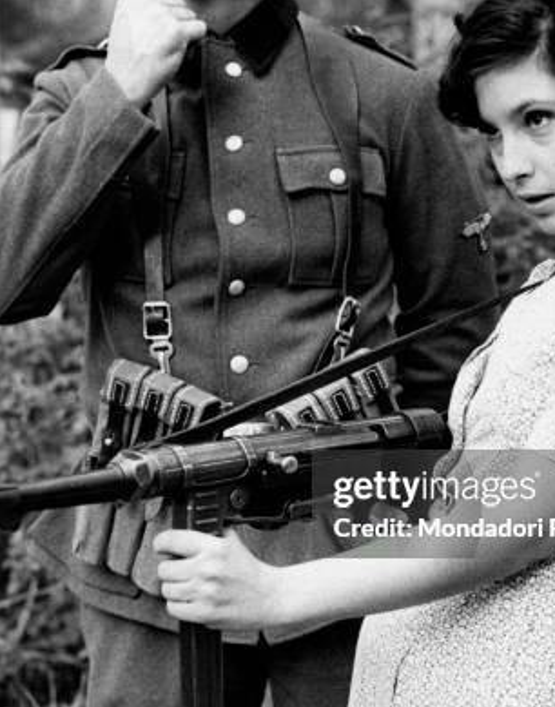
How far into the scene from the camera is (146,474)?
73.7 inches

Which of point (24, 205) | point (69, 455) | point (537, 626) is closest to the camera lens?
point (537, 626)

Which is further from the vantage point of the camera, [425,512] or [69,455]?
[69,455]

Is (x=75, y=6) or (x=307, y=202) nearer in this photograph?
(x=307, y=202)

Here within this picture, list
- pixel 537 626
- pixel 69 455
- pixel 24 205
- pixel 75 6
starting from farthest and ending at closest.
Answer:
pixel 75 6, pixel 69 455, pixel 24 205, pixel 537 626

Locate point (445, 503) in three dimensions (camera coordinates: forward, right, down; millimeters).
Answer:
(2080, 221, 197)

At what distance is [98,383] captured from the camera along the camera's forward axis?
2.67m

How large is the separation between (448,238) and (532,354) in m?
0.84

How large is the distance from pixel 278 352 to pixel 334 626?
0.45 m

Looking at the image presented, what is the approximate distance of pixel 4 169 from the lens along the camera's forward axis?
2544 mm

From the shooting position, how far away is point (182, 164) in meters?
2.58

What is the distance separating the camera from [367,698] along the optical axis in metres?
2.07

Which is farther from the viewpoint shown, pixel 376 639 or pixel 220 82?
pixel 220 82

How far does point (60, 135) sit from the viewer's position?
7.93ft

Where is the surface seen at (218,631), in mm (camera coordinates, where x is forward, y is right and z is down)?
(2100, -78, 368)

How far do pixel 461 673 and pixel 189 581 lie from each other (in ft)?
1.21

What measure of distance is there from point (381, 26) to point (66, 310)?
1374 millimetres

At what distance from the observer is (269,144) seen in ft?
8.55

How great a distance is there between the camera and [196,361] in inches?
101

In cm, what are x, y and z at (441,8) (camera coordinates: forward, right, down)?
(504, 53, -111)

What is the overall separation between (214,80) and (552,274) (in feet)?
2.69

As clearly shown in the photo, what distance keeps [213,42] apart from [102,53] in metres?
0.20

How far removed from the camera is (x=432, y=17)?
5.17 metres
